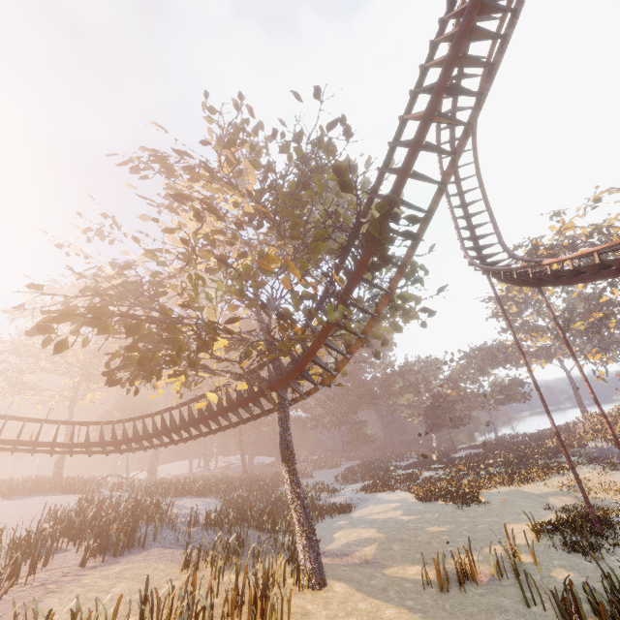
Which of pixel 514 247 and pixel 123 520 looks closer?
pixel 123 520

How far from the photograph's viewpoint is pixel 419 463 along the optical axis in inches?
1570

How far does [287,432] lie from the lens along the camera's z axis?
12.8 metres

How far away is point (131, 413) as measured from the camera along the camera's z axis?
47.0 meters

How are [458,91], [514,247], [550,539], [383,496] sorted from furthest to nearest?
[514,247] > [383,496] > [550,539] > [458,91]

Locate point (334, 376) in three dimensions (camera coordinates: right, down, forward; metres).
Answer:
(0.97, 2.59, 12.12)

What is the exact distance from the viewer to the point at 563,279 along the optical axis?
503 inches

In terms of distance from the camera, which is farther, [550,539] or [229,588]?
[550,539]

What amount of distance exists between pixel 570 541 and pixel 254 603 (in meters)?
12.2

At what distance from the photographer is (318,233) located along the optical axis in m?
9.95

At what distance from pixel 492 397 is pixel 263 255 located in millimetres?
66343

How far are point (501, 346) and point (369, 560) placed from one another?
191 ft

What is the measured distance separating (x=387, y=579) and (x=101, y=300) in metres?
13.8

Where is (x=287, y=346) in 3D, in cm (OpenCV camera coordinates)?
(-80, 127, 1088)

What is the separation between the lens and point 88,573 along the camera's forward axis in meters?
11.0

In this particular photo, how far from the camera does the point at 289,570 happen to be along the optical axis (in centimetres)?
1230

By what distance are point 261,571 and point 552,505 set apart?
15.9m

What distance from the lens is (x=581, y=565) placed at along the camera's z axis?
1027cm

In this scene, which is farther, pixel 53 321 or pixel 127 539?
pixel 127 539

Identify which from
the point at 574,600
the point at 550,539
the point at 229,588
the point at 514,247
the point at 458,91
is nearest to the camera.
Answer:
the point at 574,600

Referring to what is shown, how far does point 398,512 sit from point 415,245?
60.1 feet

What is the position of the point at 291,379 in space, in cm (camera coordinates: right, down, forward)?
(-75, 274, 1225)

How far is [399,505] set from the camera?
22000mm
